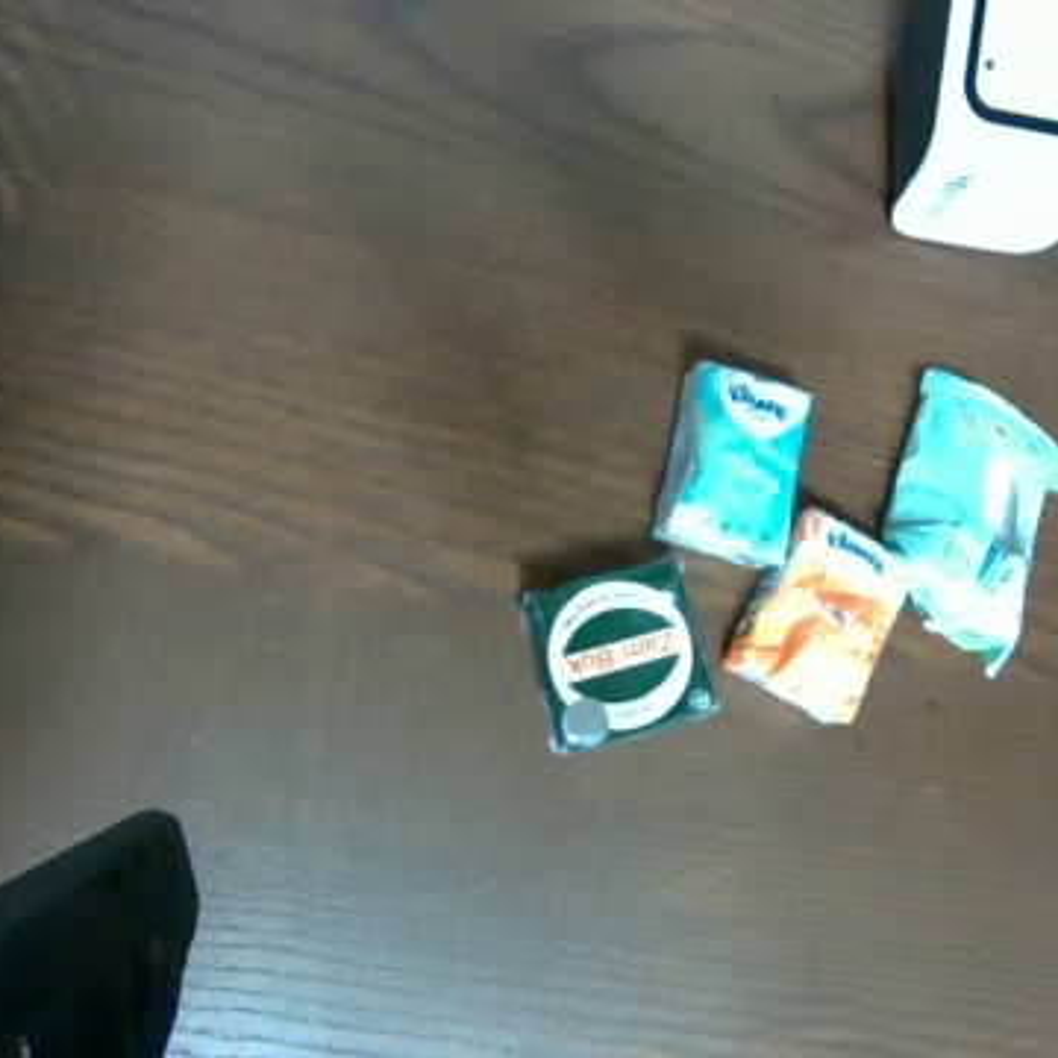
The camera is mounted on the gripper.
### How big is the teal pouch at (733, 474) along its longest side (centimetres)?
Approx. 7.4 cm.

### How far should the jaws open to grab the teal pouch at (733, 474) (centimetres)?
Approx. 5.2 cm.

### Edge to edge, how wide is the snack bag at (824, 606) (centimetres)?
Approx. 5.4 cm.

### What's the camera's distance to the snack bag at (824, 606) (centimetres)?
Approx. 37.9 cm.

